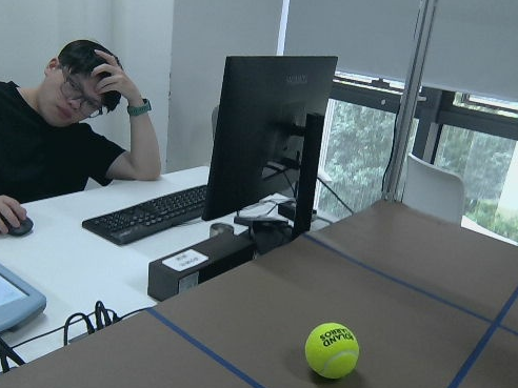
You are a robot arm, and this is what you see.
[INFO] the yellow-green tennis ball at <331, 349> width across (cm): 6.9
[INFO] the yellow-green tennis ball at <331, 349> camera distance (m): 0.627
